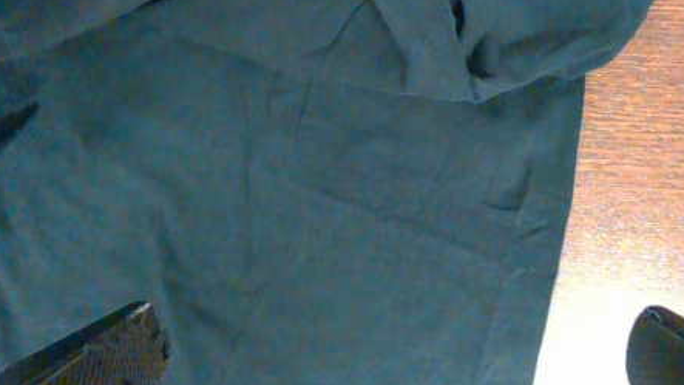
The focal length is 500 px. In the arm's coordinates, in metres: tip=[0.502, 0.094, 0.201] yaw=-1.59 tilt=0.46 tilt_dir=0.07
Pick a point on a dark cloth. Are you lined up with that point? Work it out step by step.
Dark cloth: at (284, 170)
Spot straight below the gripper: (412, 217)
Offset right in the image ≈ -0.079 m
Offset up in the image ≈ 0.027 m
Image right, in the arm's axes = (cos(yaw), sin(yaw)) = (cos(-1.59), sin(-1.59)) = (-0.019, -1.000)
Image up, in the arm's axes = (-sin(yaw), cos(yaw)) = (1.000, -0.019)
Move = offset right × image right + offset up × image up = -0.079 × (-0.019, -1.000) + 0.027 × (1.000, -0.019) = (0.029, 0.078) m
New position = tip + move = (0.502, 0.094) + (0.029, 0.078) = (0.531, 0.172) m
Distance to move = √(0.029² + 0.078²) = 0.083 m
Lined up (within 0.02 m)? 0.083 ≥ 0.02, so no
